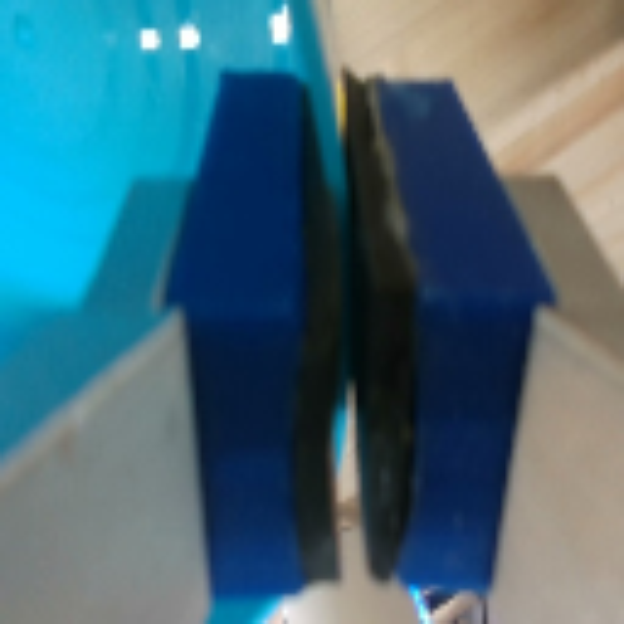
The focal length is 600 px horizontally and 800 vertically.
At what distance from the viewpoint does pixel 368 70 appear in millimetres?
508

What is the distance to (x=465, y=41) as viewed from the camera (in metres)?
0.525

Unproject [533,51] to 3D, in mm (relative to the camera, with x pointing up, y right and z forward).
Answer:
(175, 199, 547)

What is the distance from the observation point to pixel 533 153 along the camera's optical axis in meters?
0.580

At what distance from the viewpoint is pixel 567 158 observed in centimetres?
59.3

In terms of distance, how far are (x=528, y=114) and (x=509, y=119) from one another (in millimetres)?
21

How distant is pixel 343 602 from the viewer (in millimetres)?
657

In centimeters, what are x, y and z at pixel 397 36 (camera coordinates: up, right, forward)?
(17.1, 7.1, 50.6)

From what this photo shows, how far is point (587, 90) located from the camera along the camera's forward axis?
1.890ft

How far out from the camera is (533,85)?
1.829ft

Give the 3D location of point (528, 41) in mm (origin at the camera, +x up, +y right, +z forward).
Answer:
(180, 193, 543)

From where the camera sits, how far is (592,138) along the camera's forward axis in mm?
595

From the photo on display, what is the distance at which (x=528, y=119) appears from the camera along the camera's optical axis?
1.860 feet

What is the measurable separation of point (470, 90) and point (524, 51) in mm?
56

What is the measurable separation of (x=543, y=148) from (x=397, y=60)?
0.558ft

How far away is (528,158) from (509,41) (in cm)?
8.8
